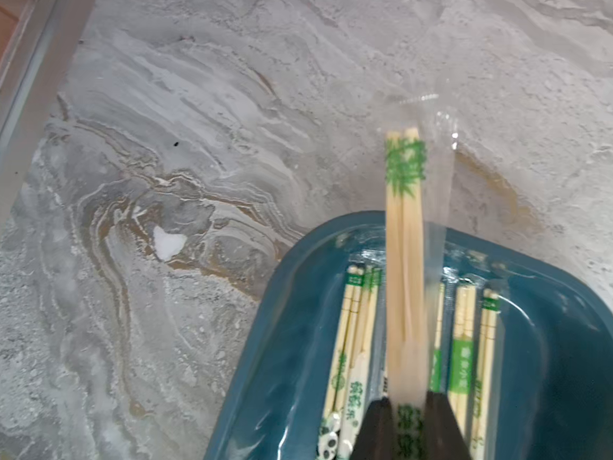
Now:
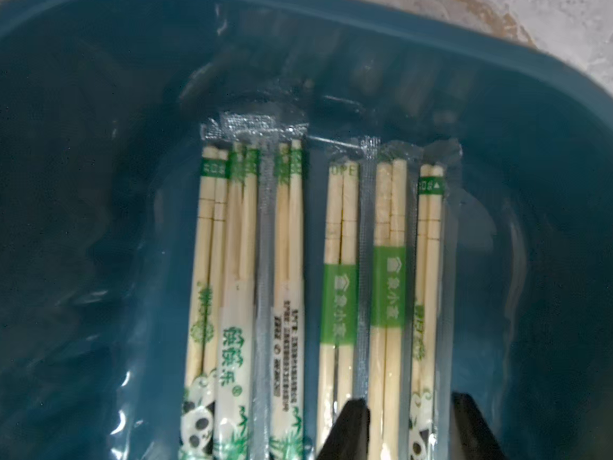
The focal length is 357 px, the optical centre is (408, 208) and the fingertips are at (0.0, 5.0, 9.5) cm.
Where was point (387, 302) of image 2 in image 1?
[460, 376]
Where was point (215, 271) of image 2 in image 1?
[349, 344]
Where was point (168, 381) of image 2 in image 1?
[311, 411]
